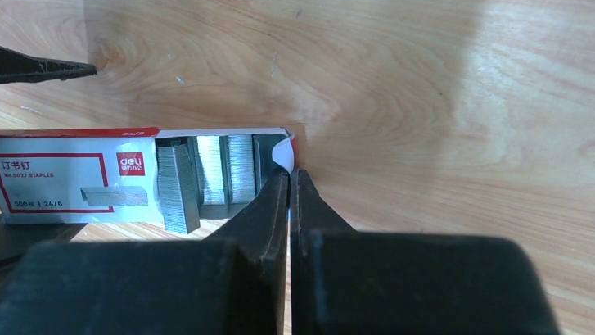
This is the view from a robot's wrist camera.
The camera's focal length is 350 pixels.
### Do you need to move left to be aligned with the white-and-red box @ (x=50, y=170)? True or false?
true

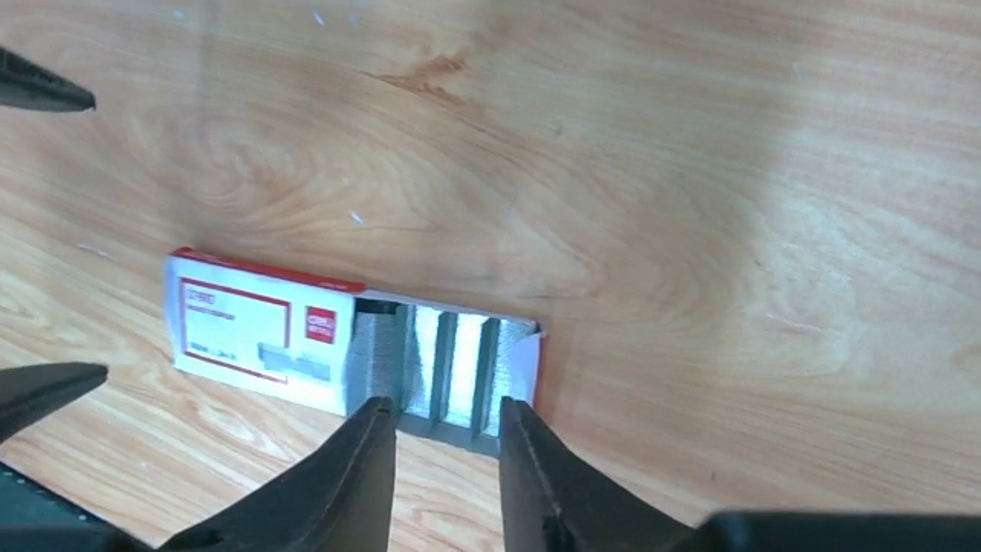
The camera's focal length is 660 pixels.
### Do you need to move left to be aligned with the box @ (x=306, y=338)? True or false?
true

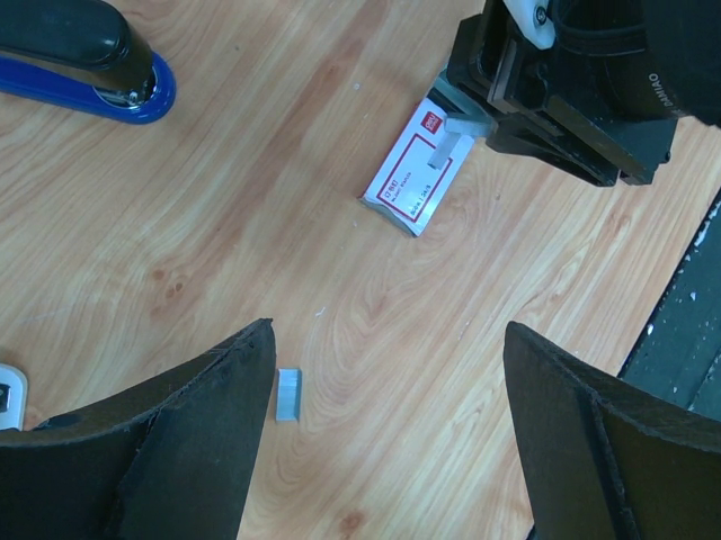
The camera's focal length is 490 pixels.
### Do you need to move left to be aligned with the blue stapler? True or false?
true

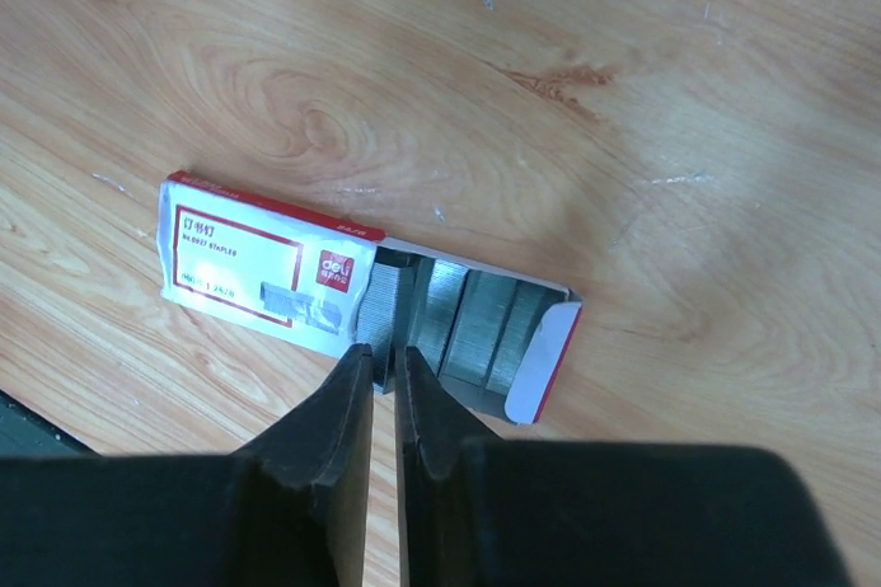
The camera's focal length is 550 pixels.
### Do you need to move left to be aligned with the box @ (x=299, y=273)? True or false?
true

